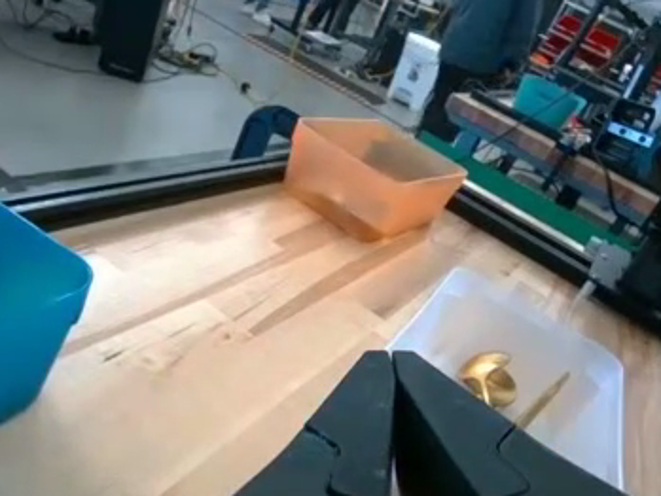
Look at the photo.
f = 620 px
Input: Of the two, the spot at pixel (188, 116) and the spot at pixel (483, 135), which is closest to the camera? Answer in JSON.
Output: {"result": "spot at pixel (483, 135)"}
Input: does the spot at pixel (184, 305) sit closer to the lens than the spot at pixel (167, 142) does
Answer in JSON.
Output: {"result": true}
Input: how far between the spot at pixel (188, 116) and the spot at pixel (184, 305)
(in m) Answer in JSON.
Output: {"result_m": 3.23}
